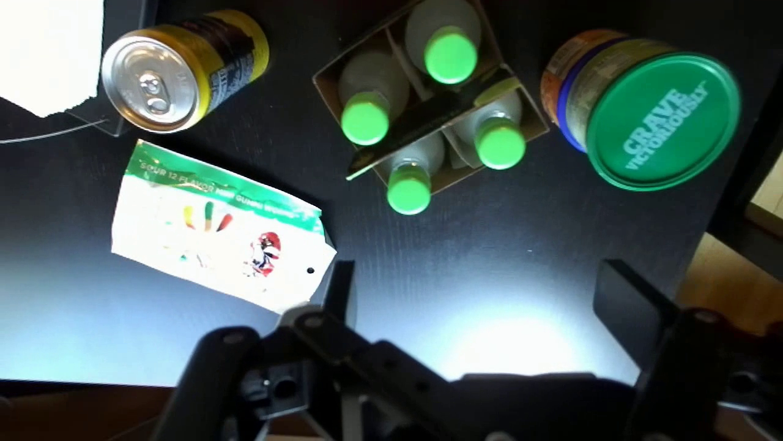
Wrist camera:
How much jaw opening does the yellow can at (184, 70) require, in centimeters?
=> 5.9cm
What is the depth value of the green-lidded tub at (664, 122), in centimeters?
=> 27.8cm
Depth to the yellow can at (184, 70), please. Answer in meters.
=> 0.254m
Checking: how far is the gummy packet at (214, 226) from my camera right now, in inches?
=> 17.7in
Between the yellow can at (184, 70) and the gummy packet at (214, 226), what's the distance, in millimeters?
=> 223mm
